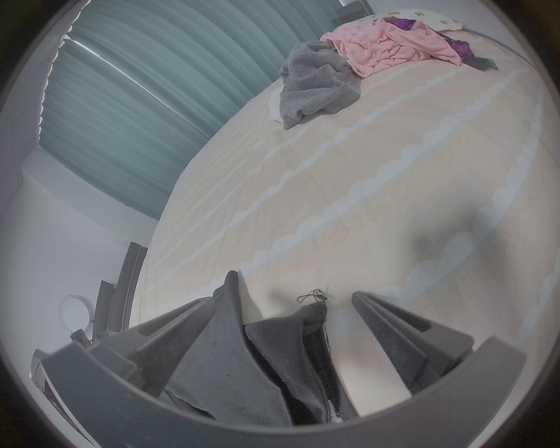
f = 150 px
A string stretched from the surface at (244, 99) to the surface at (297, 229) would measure 56.1 inches.
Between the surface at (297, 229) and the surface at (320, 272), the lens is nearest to the surface at (320, 272).
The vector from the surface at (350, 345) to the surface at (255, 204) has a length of 6.9 inches.
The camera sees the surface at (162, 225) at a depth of 24.6 inches.
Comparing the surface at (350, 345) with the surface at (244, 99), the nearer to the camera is the surface at (350, 345).
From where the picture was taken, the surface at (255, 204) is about 7.7 inches away.
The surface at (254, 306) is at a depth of 5.0 inches.
